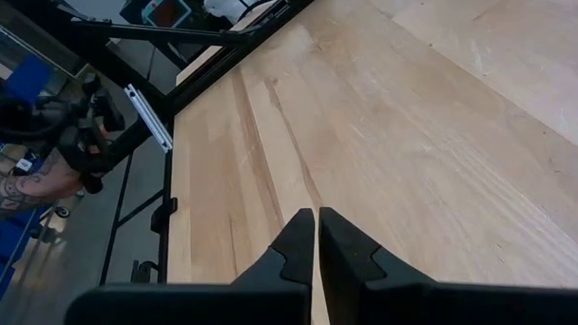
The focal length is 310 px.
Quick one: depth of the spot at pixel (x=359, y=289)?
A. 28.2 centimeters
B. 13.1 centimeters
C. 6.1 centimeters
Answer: C
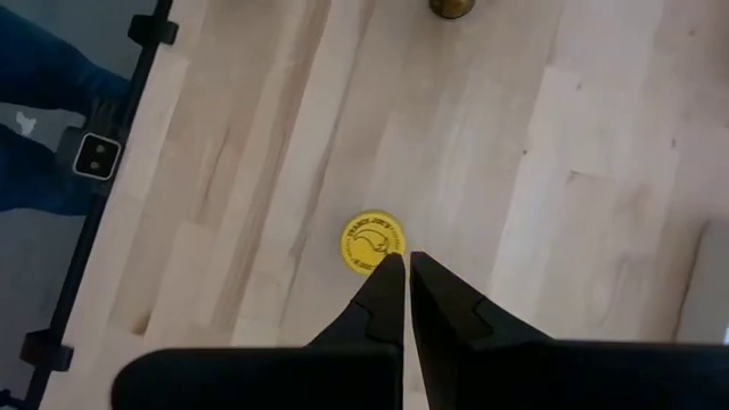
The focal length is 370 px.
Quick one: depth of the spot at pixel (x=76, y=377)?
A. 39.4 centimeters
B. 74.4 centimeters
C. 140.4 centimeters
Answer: A
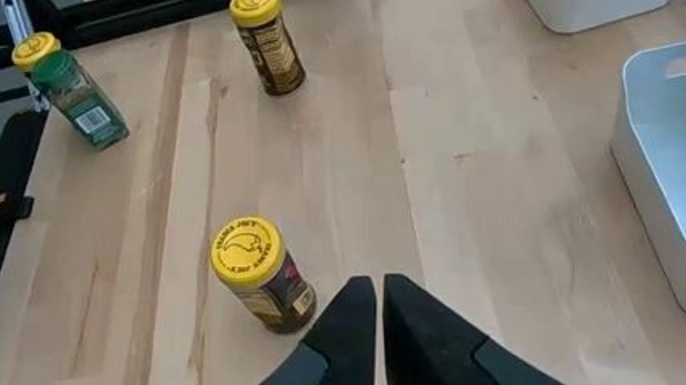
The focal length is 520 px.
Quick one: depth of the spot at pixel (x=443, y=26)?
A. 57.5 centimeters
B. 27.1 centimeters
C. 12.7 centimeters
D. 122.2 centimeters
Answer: A
